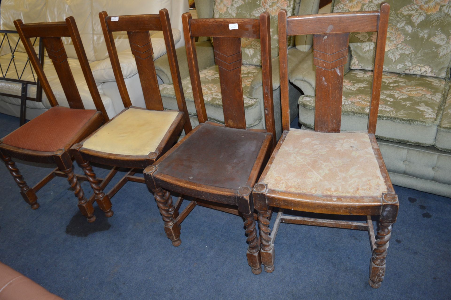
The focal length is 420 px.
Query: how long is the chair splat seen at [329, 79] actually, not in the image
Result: Roughly 0.37 meters
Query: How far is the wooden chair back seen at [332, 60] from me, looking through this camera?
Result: Roughly 1.58 meters
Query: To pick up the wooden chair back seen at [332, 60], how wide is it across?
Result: Roughly 0.45 meters
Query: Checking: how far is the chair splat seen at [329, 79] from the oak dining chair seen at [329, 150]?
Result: Roughly 0.27 meters
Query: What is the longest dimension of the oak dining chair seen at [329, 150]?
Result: Roughly 0.98 meters
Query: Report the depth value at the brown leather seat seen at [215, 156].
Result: Roughly 1.67 meters
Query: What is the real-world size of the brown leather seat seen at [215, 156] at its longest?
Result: Roughly 0.41 meters
